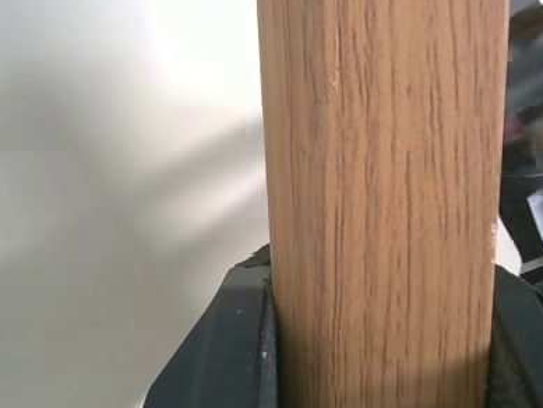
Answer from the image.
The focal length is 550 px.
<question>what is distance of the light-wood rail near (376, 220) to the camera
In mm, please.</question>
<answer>About 63 millimetres</answer>
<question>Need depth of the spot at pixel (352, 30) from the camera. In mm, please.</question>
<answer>About 62 millimetres</answer>
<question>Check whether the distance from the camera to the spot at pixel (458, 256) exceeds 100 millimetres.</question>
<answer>No</answer>
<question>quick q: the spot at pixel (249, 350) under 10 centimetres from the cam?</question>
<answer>Yes</answer>
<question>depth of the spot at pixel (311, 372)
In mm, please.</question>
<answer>About 68 millimetres</answer>
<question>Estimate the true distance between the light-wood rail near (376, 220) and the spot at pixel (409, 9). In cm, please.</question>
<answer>About 2.4 centimetres</answer>
